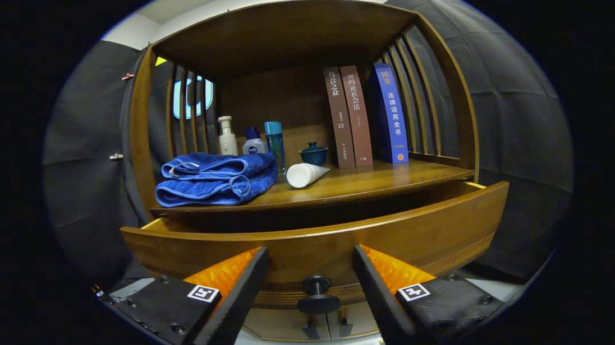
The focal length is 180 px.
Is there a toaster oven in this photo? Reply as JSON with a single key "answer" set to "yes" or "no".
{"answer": "no"}
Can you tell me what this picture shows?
A two-fingered gripper faces a wooden shelf unit with a partly open drawer, and the shelf holds books, bottles, a small lidded pot, a white tube and a blue towel.
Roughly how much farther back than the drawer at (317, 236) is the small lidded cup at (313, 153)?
29.2 centimeters
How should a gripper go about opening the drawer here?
Grasp the dark knob at the center of its front and pull it straight out gently.
